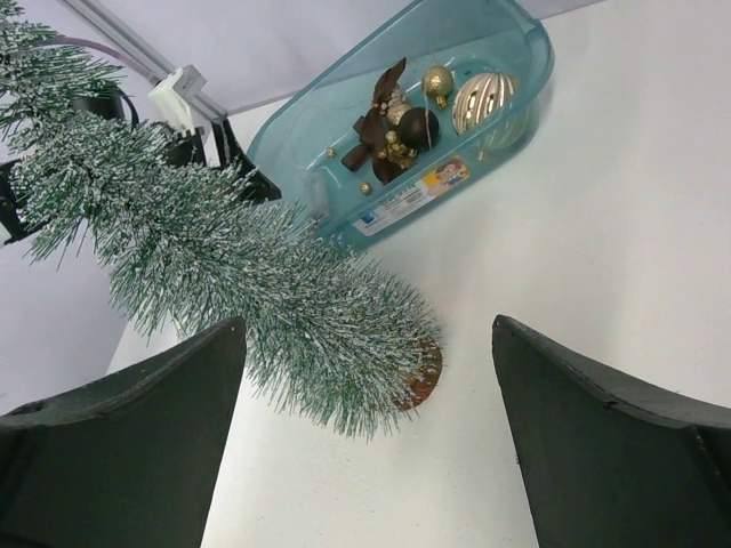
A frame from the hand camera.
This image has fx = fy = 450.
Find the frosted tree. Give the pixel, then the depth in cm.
218,257, 26.2 centimetres

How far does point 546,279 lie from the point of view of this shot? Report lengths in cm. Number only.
38.5

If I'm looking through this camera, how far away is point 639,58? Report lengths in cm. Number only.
42.4

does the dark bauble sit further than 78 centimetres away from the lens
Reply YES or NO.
NO.

